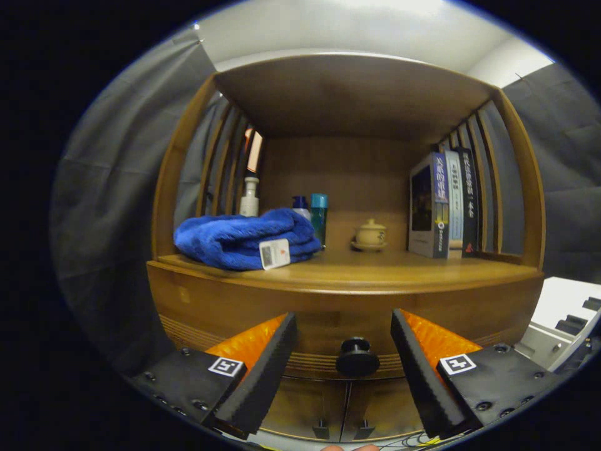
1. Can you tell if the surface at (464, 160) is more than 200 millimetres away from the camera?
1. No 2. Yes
2. Yes
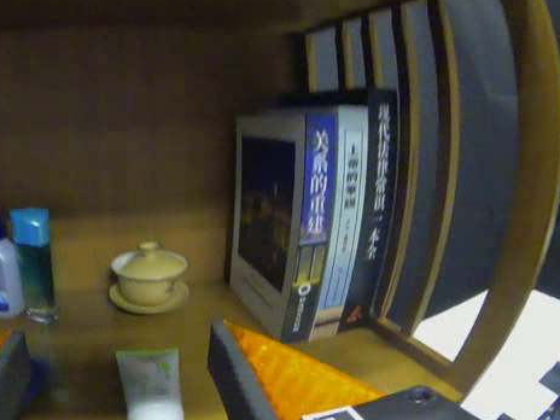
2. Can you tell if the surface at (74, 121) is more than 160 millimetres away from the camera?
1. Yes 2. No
1. Yes
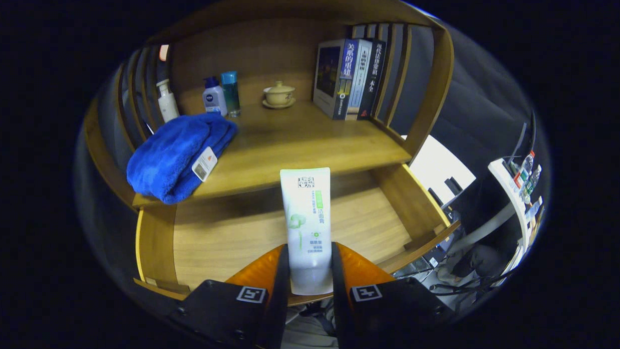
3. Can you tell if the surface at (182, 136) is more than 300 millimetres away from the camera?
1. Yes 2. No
2. No
